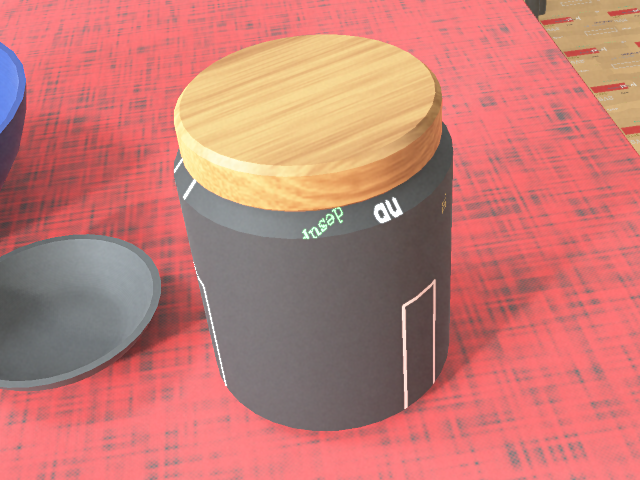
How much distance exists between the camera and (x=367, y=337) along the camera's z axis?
25.9cm

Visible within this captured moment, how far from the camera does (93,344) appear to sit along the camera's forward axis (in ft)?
1.071

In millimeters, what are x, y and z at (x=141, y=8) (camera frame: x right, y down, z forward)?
(-118, -153, 570)

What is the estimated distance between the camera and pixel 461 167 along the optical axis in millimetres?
403

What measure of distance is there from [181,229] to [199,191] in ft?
0.458

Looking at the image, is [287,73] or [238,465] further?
[238,465]

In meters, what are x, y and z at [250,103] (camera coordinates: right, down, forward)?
(-0.020, -0.039, 0.250)

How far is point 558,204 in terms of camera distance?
14.79 inches

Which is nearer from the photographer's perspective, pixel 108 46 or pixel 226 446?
pixel 226 446

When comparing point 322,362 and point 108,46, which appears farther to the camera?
point 108,46

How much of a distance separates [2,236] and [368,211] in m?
0.221

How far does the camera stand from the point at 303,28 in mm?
528

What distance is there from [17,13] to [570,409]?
458 millimetres

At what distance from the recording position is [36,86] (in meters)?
0.498

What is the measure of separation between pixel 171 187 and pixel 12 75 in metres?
0.087

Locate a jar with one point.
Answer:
(320,226)

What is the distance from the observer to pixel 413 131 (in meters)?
0.233

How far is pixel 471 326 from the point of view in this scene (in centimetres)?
32.4
